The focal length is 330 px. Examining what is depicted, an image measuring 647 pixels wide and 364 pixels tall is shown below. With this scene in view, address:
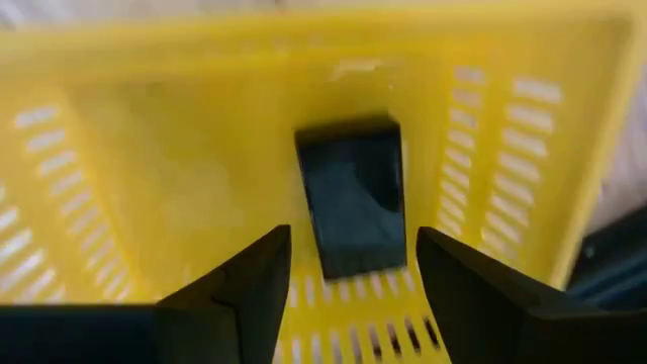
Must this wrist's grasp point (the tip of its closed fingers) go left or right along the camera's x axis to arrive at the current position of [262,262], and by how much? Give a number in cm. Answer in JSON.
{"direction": "left", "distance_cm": 2.5}

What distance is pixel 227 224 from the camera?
133 mm

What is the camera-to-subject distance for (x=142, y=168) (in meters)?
0.119

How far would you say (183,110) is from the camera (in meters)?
0.111

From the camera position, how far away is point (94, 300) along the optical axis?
4.44 inches

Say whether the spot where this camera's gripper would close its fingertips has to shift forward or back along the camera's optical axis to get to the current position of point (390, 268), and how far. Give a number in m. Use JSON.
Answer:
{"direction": "forward", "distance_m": 0.024}

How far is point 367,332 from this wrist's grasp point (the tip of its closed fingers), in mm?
43

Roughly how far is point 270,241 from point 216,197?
46 millimetres

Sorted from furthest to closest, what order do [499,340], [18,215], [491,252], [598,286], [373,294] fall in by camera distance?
[598,286], [373,294], [491,252], [18,215], [499,340]

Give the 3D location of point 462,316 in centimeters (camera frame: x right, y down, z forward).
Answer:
(3.3, 3.1, 7.7)

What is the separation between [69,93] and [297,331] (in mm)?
117

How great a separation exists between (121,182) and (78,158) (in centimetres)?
1.6

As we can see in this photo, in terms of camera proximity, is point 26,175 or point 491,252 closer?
point 26,175

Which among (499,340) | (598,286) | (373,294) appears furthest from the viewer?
(598,286)

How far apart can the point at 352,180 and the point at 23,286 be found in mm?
99

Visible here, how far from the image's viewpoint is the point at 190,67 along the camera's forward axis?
104mm

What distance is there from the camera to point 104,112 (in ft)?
0.359

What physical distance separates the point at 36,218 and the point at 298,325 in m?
0.096

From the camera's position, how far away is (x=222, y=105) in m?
0.112

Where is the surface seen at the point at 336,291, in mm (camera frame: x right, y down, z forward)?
(5, 47, 143)

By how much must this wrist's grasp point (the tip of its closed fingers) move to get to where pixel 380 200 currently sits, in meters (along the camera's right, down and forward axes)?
(0.010, -0.013, 0.009)

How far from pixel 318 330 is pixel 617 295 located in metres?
0.157

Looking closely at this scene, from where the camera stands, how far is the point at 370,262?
5.15 inches

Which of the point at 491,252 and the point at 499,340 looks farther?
the point at 491,252

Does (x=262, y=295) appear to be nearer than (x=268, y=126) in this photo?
Yes

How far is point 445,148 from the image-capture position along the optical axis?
4.96 inches

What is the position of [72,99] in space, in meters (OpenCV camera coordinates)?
(-0.082, -0.028, 0.106)
